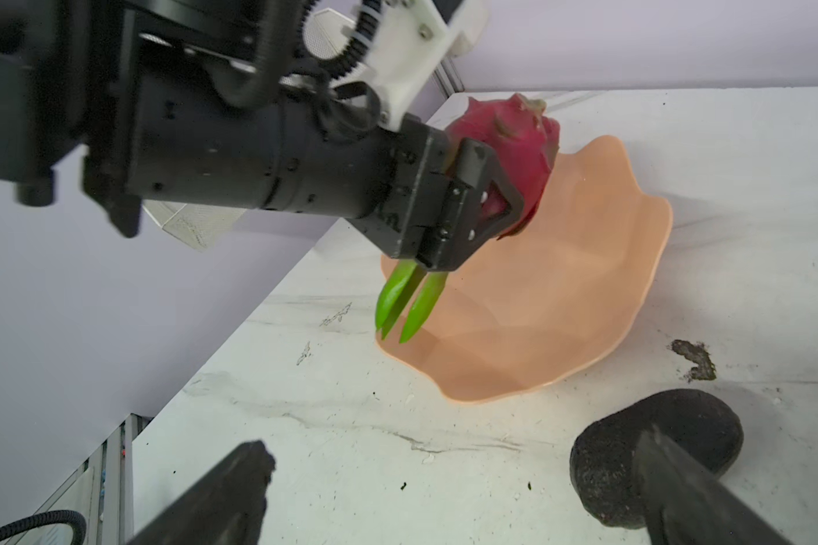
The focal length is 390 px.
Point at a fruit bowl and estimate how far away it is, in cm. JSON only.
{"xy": [561, 296], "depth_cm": 34.2}
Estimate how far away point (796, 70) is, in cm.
38.8
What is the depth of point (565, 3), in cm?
49.6
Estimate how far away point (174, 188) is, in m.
0.14
